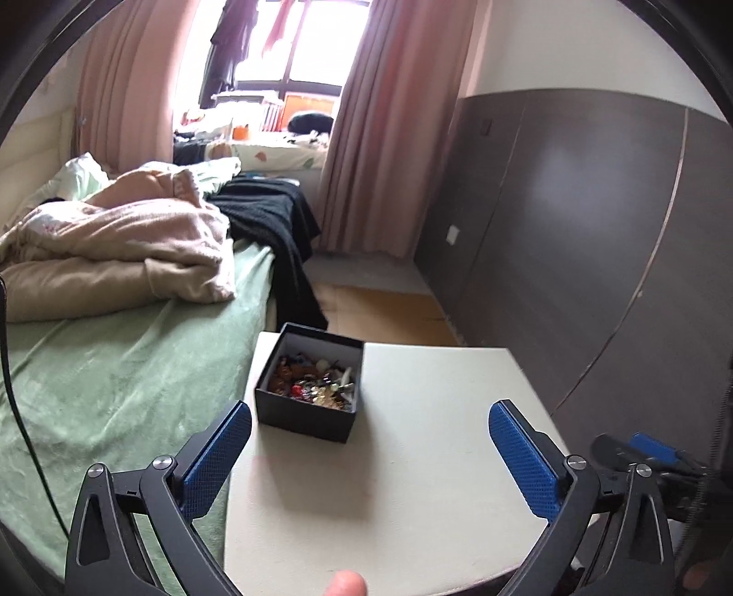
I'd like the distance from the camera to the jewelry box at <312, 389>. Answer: Roughly 308 mm
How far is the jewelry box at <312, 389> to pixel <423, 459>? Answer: Roughly 151 mm
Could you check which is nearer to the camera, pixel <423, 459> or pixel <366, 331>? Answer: Pixel <423, 459>
